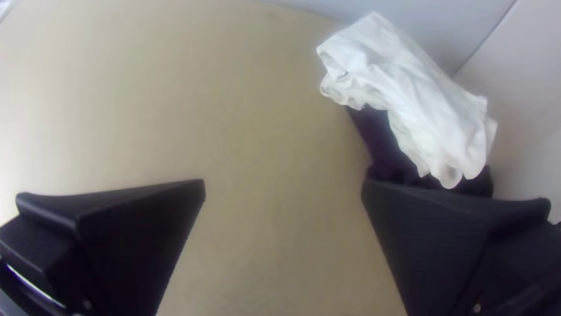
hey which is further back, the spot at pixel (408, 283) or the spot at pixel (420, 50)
The spot at pixel (420, 50)
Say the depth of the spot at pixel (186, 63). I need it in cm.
36.6 cm
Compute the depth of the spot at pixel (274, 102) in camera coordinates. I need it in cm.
36.8 cm
